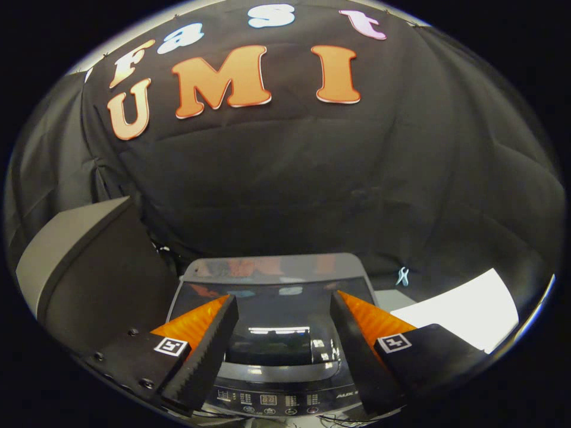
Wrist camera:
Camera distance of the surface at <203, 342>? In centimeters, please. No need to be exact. I'd say 7 cm.
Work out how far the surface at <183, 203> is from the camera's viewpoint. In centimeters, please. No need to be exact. Maybe 88 cm.
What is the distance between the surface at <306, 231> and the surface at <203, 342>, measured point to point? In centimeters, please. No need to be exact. I get 87 cm.
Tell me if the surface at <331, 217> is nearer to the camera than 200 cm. Yes
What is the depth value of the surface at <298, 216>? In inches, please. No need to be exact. Looks like 35 in.
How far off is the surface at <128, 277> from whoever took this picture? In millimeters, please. It's 233 mm away.
